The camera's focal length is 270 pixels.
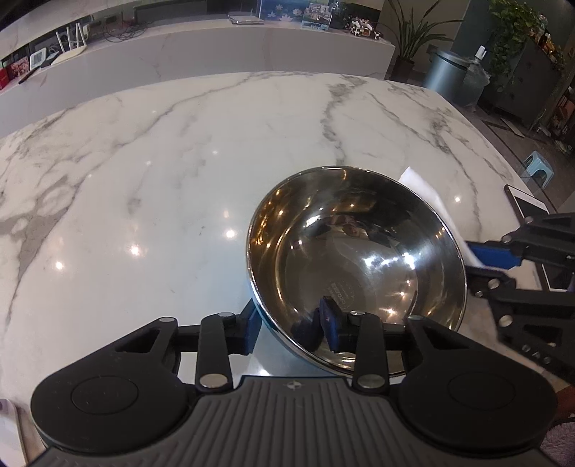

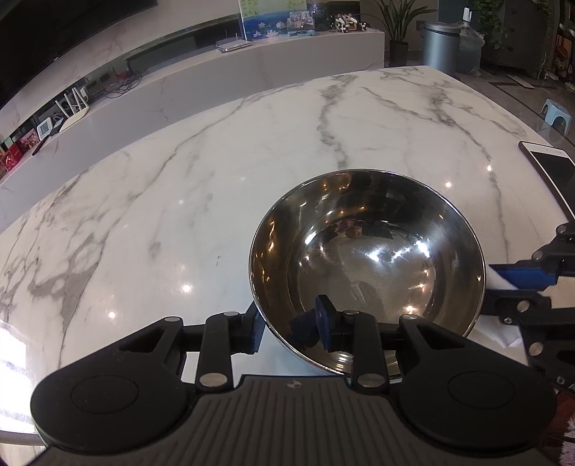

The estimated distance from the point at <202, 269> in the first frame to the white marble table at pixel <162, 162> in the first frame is 13.6 centimetres.
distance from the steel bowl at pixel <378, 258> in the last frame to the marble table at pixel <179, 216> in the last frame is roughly 20.7 centimetres
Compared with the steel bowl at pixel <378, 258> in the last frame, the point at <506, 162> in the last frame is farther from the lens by 10.4 centimetres.
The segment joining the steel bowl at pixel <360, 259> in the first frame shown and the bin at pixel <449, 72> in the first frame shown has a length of 179.7 centimetres.
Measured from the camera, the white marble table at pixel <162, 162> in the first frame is 24.9 centimetres away.
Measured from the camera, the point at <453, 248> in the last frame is 13.8 centimetres away.
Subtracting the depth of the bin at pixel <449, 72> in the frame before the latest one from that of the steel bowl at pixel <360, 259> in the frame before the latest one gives -106.8 centimetres.
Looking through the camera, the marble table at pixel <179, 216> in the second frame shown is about 26.9 centimetres away.
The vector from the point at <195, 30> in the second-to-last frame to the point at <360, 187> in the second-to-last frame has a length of 127.7 centimetres.
